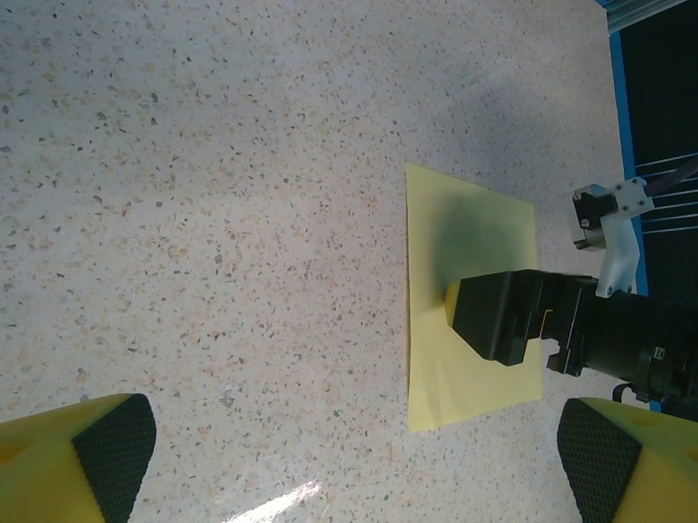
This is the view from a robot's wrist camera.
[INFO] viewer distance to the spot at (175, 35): 21.3 cm.
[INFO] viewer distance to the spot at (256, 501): 22.2 cm.
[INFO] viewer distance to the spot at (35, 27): 17.6 cm.
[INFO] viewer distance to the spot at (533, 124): 45.7 cm.
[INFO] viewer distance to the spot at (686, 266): 65.7 cm.
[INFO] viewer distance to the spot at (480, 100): 39.2 cm.
